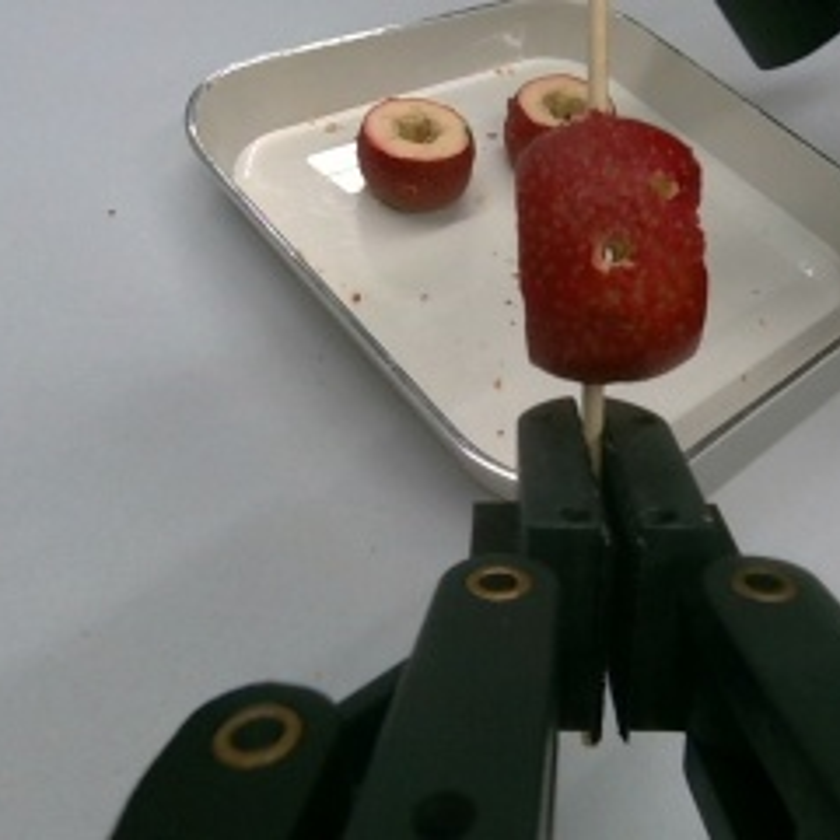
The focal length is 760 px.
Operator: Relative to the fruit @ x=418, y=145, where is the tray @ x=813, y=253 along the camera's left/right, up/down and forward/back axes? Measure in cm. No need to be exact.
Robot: right: 11 cm, then down: 2 cm, then forward: 3 cm
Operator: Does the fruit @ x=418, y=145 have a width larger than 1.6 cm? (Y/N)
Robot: Y
